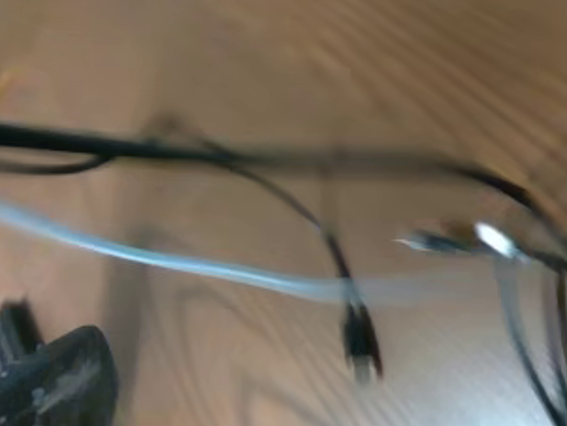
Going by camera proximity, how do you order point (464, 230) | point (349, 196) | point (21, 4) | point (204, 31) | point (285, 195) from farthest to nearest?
point (21, 4), point (204, 31), point (285, 195), point (349, 196), point (464, 230)

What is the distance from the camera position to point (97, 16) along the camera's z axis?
80.9cm

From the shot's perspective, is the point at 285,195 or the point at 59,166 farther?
the point at 59,166

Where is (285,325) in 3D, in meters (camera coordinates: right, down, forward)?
(0.004, 0.078, 0.446)

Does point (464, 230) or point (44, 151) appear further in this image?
point (44, 151)

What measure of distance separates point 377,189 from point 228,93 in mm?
209

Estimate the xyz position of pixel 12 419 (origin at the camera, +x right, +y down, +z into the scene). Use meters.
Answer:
(-0.031, 0.024, 0.082)

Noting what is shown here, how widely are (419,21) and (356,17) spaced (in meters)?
0.06

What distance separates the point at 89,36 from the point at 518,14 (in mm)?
605

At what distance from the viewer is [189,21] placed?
2.108 feet

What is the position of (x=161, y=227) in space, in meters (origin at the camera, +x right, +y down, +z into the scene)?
(-0.107, 0.011, 0.589)

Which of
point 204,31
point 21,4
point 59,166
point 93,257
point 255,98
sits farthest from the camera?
point 21,4

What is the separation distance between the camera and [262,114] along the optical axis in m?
0.52

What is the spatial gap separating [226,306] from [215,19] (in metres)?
0.28

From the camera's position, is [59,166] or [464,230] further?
[59,166]

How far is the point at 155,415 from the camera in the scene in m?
0.53

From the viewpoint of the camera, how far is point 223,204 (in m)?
0.53

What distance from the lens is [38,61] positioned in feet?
2.97

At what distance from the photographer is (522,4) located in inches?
14.02

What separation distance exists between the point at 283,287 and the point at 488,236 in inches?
6.62

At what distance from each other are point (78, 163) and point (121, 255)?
0.556ft

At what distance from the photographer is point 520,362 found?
312 millimetres

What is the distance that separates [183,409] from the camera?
0.51 m
